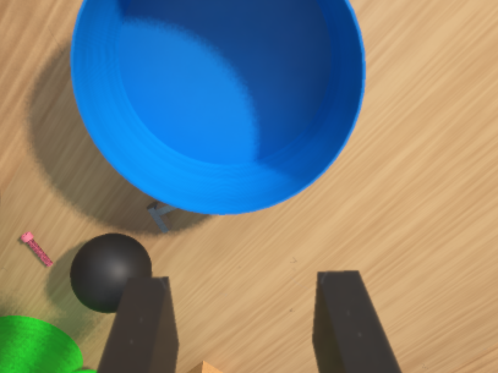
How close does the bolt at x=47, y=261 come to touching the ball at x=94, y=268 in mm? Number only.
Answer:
27
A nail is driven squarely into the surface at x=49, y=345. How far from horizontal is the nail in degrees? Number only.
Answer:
6
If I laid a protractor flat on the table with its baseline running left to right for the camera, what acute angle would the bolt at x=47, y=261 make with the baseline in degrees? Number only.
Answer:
67
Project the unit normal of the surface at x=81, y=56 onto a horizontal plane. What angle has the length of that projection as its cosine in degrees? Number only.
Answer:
3
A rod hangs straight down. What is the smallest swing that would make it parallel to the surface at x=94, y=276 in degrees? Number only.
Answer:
55
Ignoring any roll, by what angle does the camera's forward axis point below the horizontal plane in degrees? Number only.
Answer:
62
